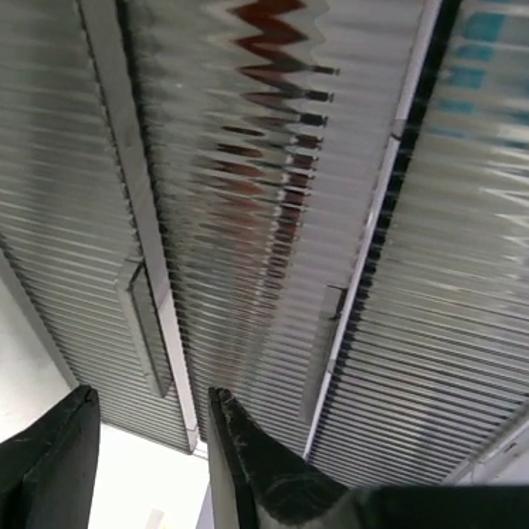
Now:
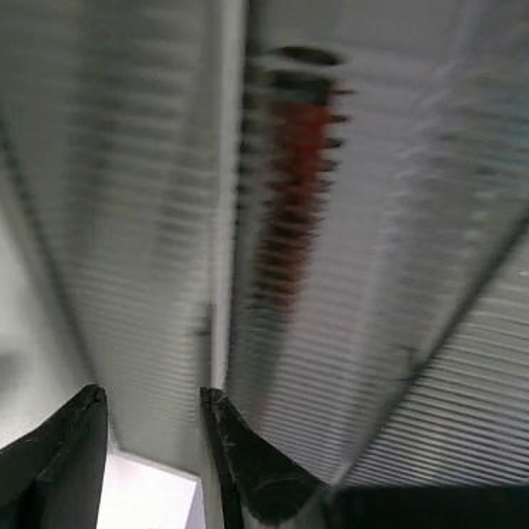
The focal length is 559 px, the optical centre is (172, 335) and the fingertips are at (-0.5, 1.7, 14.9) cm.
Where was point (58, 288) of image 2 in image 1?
[7, 257]
